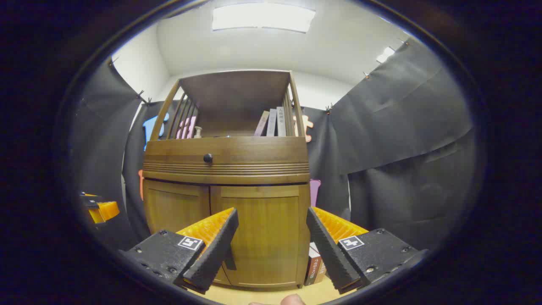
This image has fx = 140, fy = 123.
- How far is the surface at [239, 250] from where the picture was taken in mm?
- roughly 287 mm
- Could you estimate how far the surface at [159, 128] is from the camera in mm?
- roughly 411 mm
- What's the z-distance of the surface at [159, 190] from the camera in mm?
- roughly 304 mm
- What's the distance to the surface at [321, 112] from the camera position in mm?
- roughly 1325 mm
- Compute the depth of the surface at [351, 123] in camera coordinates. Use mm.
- roughly 931 mm
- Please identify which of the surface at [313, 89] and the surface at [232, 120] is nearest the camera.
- the surface at [232, 120]
